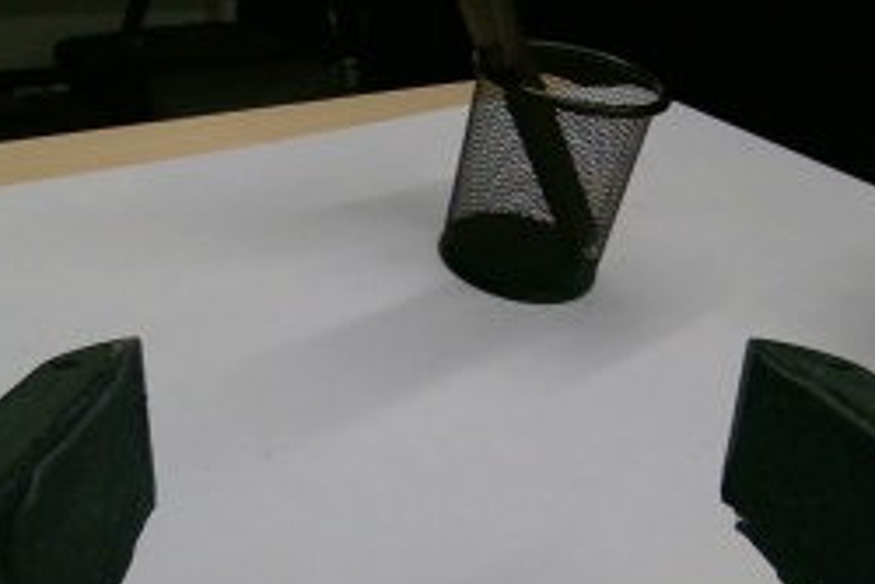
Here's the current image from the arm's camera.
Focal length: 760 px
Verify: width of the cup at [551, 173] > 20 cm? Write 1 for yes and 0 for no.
0
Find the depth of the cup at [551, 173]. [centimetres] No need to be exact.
About 33 cm.
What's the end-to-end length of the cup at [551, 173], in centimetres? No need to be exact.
About 13 cm.
